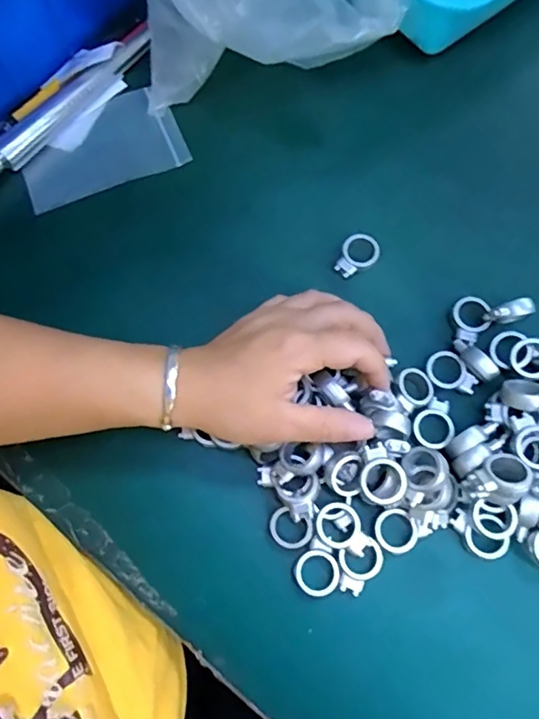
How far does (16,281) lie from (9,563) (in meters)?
0.25

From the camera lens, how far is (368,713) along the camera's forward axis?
30.6 centimetres

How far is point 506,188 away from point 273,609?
338 millimetres

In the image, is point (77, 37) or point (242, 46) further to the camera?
point (77, 37)

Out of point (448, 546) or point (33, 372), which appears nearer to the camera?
point (33, 372)

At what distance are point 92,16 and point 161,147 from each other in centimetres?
13.2

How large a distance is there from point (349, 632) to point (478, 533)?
0.319ft

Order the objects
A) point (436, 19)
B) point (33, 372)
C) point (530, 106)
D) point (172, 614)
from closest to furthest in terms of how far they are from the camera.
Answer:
point (33, 372)
point (172, 614)
point (436, 19)
point (530, 106)

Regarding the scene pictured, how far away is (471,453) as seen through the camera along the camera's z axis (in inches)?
12.76

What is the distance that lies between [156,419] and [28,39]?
31.1 centimetres

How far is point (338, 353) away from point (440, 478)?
0.09 metres

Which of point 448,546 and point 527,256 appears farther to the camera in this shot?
point 527,256

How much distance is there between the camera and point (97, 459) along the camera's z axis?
0.35m

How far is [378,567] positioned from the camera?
1.043 feet

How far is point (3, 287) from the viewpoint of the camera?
1.335 feet

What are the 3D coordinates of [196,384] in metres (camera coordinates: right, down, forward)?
(-0.041, 0.014, 0.299)

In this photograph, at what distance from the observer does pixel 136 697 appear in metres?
0.28

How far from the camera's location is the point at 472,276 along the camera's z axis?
0.39 metres

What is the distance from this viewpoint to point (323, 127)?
1.296 feet

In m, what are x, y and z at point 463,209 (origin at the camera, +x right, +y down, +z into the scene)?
(0.144, -0.111, 0.393)

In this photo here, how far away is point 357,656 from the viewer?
0.31m

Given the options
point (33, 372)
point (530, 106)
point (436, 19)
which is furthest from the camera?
point (530, 106)

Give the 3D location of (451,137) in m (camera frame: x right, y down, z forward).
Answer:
(0.139, -0.170, 0.407)
